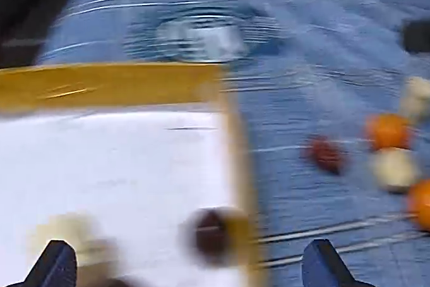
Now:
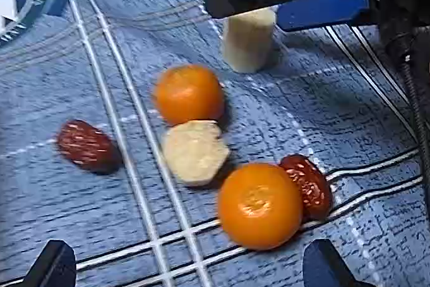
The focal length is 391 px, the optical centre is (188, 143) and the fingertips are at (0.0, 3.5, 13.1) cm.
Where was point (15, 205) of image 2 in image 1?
[269, 186]
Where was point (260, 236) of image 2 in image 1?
out of view
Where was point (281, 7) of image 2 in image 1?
out of view
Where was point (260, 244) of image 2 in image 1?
out of view
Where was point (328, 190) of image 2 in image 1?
out of view
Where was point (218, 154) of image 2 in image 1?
[413, 171]
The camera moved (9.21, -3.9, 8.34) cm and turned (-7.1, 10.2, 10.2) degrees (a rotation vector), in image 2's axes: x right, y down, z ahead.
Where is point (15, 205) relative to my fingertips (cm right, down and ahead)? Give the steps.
Same point in image 1: (269, 186)
Lens distortion: too large to triangulate
Depth ~ 17.3 cm
Right of the camera ~ -8.3 cm
Down from the camera ~ 3.0 cm
From the fingertips = (right, down, depth) - fingertips = (-8.3, 3.0, 17.3) - (0.0, 3.5, 13.1) = (-8.3, -0.5, 4.2) cm
Between the fingers? no
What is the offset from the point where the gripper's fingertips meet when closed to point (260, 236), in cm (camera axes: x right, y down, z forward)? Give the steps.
Same point in image 1: out of view, so can't triangulate
Depth ~ 14.6 cm
Right of the camera ~ 2.8 cm
Down from the camera ~ 3.6 cm
From the fingertips = (right, down, depth) - fingertips = (2.8, 3.6, 14.6) - (0.0, 3.5, 13.1) = (2.8, 0.1, 1.5) cm
Between the fingers? maybe
